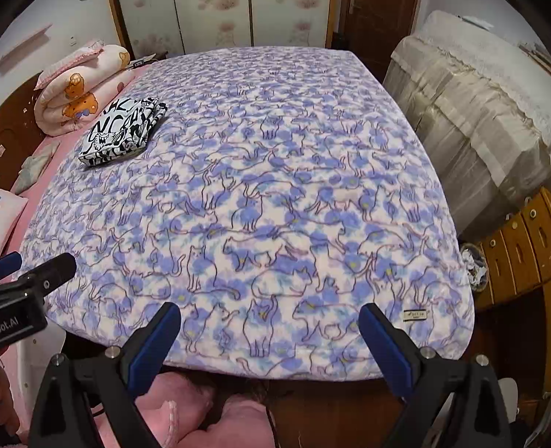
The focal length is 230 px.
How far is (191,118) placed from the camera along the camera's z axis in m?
0.696

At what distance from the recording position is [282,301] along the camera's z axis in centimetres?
39.6

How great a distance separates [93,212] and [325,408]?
1.143 meters

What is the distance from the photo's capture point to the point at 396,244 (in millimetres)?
452

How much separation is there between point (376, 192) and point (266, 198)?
0.274m

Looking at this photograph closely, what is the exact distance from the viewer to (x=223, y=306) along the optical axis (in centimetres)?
38.9

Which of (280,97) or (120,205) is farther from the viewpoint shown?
(280,97)

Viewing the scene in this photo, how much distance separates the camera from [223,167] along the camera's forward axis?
0.568 meters

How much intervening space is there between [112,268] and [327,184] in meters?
0.558

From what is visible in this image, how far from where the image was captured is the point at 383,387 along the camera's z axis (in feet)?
2.474

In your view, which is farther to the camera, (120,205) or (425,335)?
(120,205)

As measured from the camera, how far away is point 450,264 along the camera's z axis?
0.421 metres

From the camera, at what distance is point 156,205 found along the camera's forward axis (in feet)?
1.665

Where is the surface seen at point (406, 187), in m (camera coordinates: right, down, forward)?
(0.356, -0.103, 0.534)

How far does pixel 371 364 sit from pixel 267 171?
1.634ft

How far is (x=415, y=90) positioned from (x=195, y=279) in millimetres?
1669

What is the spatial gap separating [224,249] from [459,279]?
56.2cm

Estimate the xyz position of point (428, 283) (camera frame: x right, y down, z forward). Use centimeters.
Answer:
(33.8, 12.4, 39.9)

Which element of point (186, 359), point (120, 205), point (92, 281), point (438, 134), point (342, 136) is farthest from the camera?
point (438, 134)

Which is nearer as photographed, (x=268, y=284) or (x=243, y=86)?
(x=268, y=284)

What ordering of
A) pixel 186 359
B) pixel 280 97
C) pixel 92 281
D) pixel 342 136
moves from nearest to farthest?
pixel 186 359 → pixel 92 281 → pixel 342 136 → pixel 280 97

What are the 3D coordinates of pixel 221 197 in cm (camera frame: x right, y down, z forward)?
(-12.7, -6.2, 52.0)

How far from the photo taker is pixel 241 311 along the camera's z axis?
38.5 cm
